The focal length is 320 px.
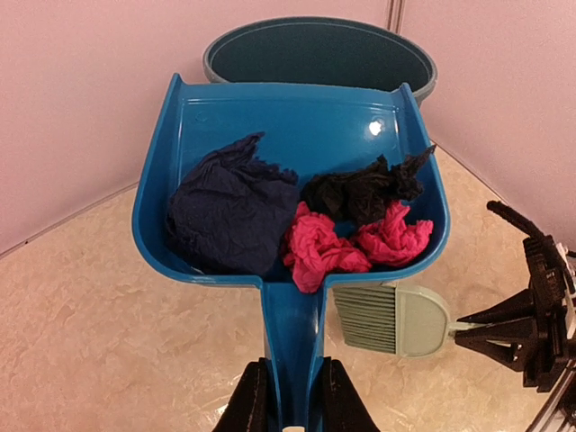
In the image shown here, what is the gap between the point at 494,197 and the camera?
1.751ft

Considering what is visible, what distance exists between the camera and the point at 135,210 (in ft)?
0.34

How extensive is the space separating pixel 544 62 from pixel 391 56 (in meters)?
0.33

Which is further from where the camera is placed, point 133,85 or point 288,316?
point 133,85

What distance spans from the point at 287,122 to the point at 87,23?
42.2 cm

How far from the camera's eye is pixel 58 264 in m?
0.45

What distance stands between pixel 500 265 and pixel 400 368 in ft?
0.83

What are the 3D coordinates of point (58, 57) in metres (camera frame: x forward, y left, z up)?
(0.345, 0.345, 0.238)

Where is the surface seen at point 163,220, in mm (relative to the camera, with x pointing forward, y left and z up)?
(121, 50, -1)

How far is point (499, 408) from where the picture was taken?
0.30 metres

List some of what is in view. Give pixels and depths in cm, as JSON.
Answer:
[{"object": "blue plastic dustpan", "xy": [297, 125], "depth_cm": 15.0}, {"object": "bin", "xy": [320, 54], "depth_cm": 40.9}]

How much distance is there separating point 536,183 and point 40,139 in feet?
3.05

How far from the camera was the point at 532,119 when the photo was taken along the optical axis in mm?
465

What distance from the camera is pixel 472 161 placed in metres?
0.64

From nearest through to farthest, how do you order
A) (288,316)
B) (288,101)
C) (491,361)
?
(288,316) < (288,101) < (491,361)

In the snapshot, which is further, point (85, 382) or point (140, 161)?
point (140, 161)

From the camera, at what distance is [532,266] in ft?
0.58

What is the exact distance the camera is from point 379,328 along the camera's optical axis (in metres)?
0.29
